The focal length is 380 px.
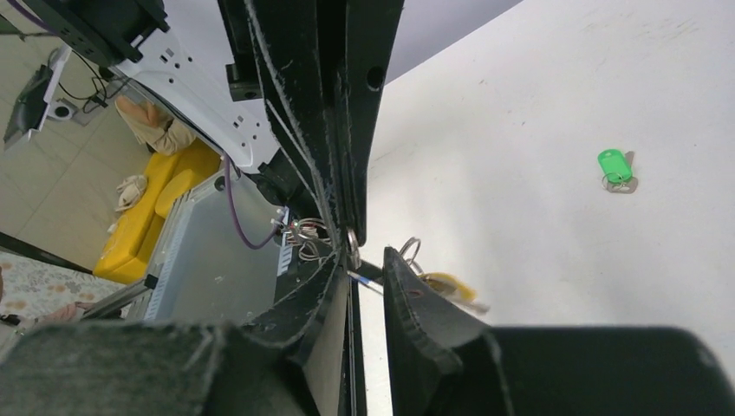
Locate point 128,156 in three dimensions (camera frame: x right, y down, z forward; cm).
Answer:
(-188.9, -43.4, 293.4)

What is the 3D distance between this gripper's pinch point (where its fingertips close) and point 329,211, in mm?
31

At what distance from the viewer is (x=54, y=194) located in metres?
2.384

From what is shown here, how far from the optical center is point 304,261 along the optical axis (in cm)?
57.9

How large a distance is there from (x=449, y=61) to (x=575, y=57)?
222 millimetres

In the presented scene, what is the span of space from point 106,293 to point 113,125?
4.451 ft

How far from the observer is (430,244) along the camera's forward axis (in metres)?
0.465

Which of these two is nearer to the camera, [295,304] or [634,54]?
[295,304]

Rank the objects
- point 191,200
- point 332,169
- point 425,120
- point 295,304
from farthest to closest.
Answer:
point 191,200 > point 425,120 > point 332,169 > point 295,304

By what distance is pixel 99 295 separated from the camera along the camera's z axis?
2314mm

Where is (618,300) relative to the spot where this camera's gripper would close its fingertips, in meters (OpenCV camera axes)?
(0.217, 0.059, 0.170)

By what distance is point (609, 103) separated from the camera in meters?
0.436

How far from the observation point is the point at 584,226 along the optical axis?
1.217 feet

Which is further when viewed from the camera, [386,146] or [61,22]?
[386,146]

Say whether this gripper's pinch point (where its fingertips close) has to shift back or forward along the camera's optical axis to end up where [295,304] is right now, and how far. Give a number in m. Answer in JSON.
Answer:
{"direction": "back", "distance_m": 0.061}

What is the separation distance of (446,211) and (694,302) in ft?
0.843

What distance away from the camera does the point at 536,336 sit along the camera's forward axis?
0.107 ft

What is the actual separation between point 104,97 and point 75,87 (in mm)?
73

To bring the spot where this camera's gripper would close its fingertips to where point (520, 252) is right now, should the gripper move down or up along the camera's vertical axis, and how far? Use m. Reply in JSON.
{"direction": "down", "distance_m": 0.026}

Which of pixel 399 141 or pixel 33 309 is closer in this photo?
pixel 399 141

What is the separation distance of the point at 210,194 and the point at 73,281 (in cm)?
194.5

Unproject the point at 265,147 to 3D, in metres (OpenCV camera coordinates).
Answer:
(-0.149, -0.093, 0.547)

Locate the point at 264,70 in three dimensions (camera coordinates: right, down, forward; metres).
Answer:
(-0.042, -0.058, 0.153)

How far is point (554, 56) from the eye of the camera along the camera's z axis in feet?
1.741

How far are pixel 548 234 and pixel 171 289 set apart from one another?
72.9 centimetres

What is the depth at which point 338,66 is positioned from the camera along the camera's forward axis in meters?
0.141

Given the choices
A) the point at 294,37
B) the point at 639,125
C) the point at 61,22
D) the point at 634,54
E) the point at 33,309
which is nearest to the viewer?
the point at 294,37
